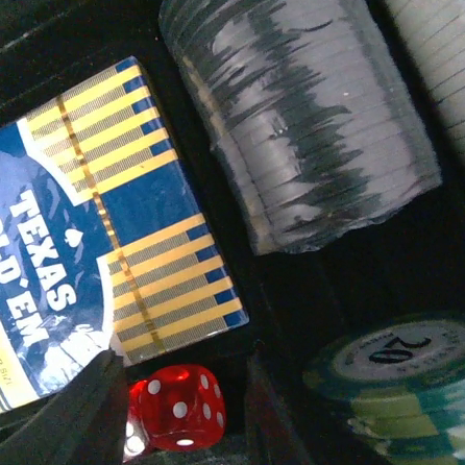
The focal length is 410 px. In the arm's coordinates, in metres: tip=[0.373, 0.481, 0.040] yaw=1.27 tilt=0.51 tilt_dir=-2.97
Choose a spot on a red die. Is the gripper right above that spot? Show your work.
Red die: at (182, 406)
Spot straight below the gripper: (187, 368)
Error right in the picture ~ -0.001 m
Error up in the picture ~ -0.008 m
Picture right, in the arm's axes = (cos(yaw), sin(yaw)) = (cos(1.27), sin(1.27)) = (0.296, 0.955)
Picture up, in the arm's axes = (-sin(yaw), cos(yaw)) = (-0.955, 0.296)
Move = error right * picture right + error up * picture up = -0.001 * (0.296, 0.955) + (-0.008) * (-0.955, 0.296) = (0.007, -0.003) m
Goal = tip + move = (0.373, 0.481) + (0.007, -0.003) = (0.380, 0.478) m
Distance to move = sqrt(0.007**2 + (-0.003)**2) = 0.008 m
Lined up (within 0.02 m)? 0.008 < 0.02, so yes
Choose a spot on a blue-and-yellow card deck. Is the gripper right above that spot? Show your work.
Blue-and-yellow card deck: at (52, 246)
Spot straight below the gripper: (187, 368)
Error right in the picture ~ -0.031 m
Error up in the picture ~ 0.029 m
Picture right, in the arm's axes = (cos(yaw), sin(yaw)) = (cos(1.27), sin(1.27)) = (0.296, 0.955)
Picture up, in the arm's axes = (-sin(yaw), cos(yaw)) = (-0.955, 0.296)
Move = error right * picture right + error up * picture up = -0.031 * (0.296, 0.955) + 0.029 * (-0.955, 0.296) = (-0.037, -0.021) m
Goal = tip + move = (0.373, 0.481) + (-0.037, -0.021) = (0.336, 0.460) m
Distance to move = sqrt((-0.037)**2 + (-0.021)**2) = 0.043 m
Lined up (within 0.02 m)? 0.043 >= 0.02, so no
